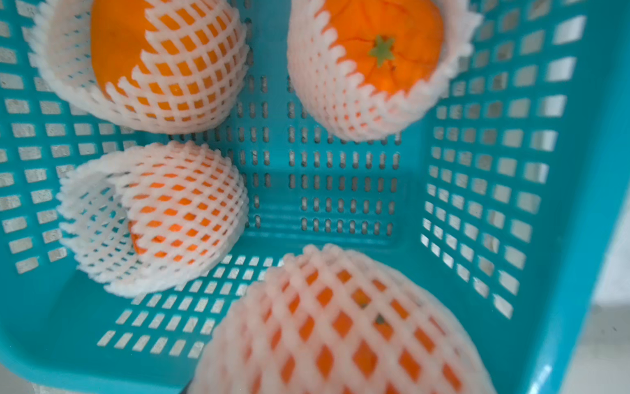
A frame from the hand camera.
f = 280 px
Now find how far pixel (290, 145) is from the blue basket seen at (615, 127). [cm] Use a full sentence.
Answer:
The real-world distance between the blue basket seen at (615, 127) and pixel (290, 145) is approximately 15.1 centimeters.
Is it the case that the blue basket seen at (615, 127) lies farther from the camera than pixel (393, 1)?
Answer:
No
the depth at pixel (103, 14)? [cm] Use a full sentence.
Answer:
Measured from the camera, pixel (103, 14) is 11.9 centimeters away.
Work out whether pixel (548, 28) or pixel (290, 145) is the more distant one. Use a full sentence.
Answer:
Given pixel (548, 28) and pixel (290, 145), the farther one from the lens is pixel (290, 145).
